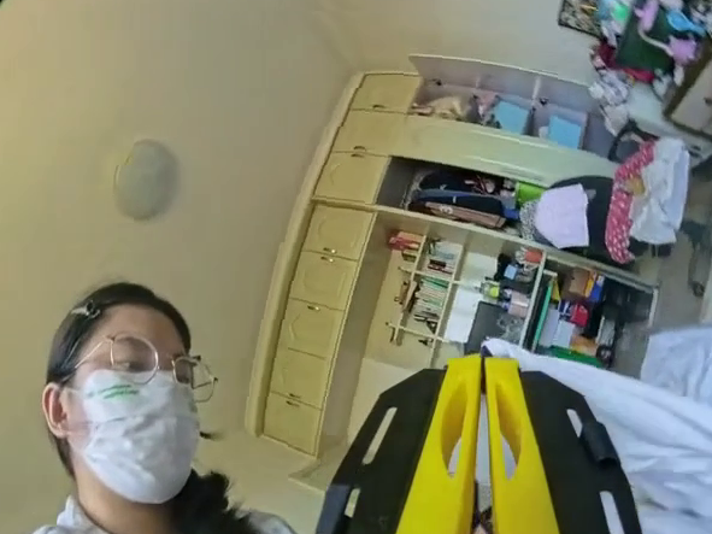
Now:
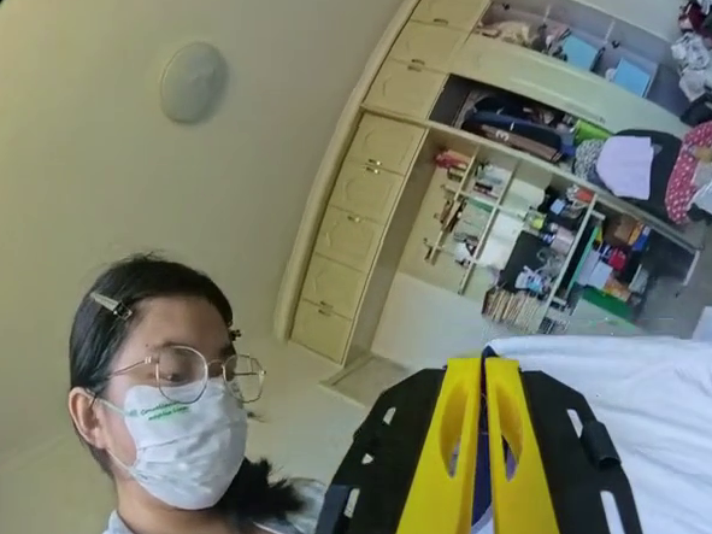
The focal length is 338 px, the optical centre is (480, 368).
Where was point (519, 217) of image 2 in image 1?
[476, 288]
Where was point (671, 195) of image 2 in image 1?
[610, 235]
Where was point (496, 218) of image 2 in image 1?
[454, 293]
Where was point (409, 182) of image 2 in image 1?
[363, 267]
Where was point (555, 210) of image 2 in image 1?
[509, 276]
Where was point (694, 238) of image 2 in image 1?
[649, 277]
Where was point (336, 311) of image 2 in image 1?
[304, 401]
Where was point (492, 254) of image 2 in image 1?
[454, 329]
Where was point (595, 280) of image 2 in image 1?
[559, 339]
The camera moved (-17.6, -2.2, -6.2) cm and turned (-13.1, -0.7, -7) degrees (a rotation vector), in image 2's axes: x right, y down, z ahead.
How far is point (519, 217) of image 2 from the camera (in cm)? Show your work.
In image 1: (476, 288)
Lens distortion: too large to triangulate
Depth by eye ≈ 225.8 cm
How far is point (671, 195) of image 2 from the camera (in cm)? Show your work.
In image 1: (610, 235)
Lens distortion: too large to triangulate
Depth by eye ≈ 116.7 cm
